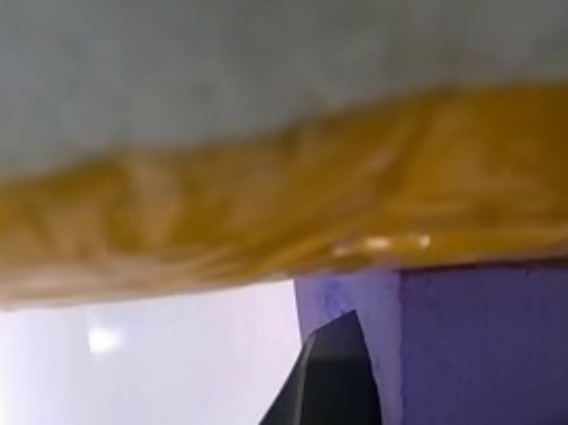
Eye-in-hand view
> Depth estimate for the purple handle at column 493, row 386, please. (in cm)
around 6.3 cm
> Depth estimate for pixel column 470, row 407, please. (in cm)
around 6.4 cm
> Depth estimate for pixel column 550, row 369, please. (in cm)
around 6.3 cm
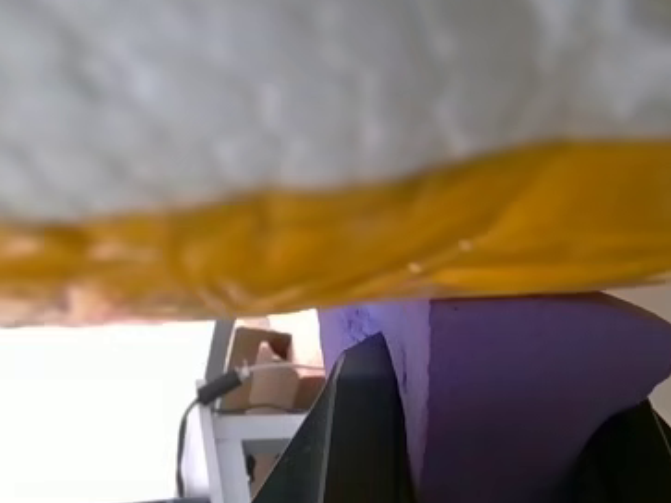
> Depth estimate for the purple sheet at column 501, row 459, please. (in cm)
around 6.6 cm
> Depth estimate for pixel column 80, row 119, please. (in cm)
around 5.1 cm
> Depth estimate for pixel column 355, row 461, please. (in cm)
around 6.4 cm
